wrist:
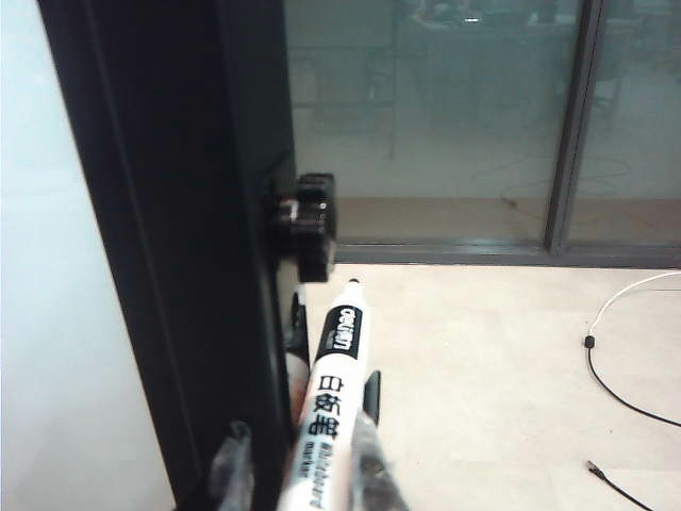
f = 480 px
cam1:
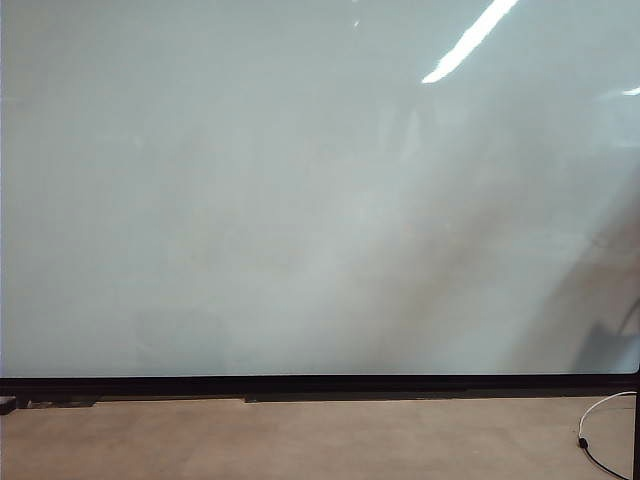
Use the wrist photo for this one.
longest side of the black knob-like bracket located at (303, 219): 0.021 meters
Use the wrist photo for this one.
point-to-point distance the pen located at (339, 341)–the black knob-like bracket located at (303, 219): 0.056 meters
